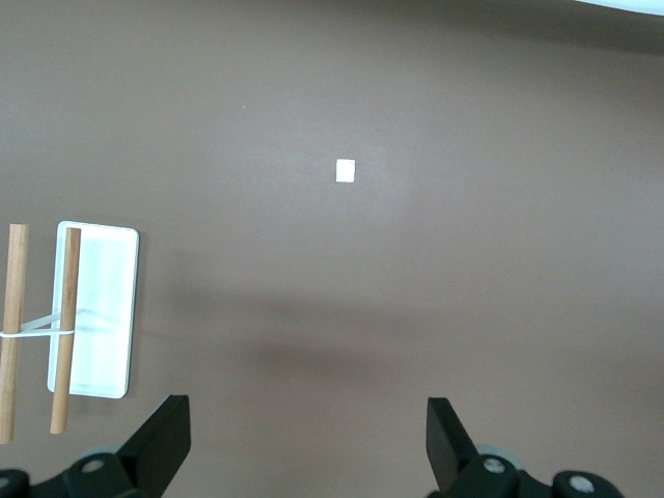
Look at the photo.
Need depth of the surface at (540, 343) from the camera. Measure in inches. 22.9 in
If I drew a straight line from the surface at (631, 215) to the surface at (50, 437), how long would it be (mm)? 890 mm
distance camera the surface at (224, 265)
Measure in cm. 55.9 cm
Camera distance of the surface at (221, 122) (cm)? 54.3 cm
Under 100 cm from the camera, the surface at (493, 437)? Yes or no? yes
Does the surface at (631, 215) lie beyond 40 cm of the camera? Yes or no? yes
